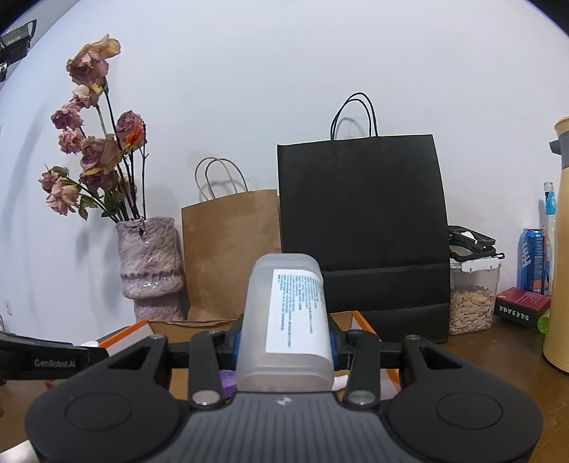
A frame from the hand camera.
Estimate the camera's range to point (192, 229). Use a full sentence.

The distance between the camera and point (192, 229) comes out to 49.6 cm.

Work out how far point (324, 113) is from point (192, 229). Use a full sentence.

The distance from point (324, 113) to point (192, 229) is 34.9 cm.

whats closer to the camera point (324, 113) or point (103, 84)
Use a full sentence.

Point (324, 113) and point (103, 84) differ in depth, and the closer of them is point (103, 84).

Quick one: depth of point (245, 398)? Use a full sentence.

From where the picture was taken, point (245, 398) is about 5.6 cm away.

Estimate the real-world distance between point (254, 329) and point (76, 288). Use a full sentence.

Point (254, 329) and point (76, 288) are 85.9 cm apart.

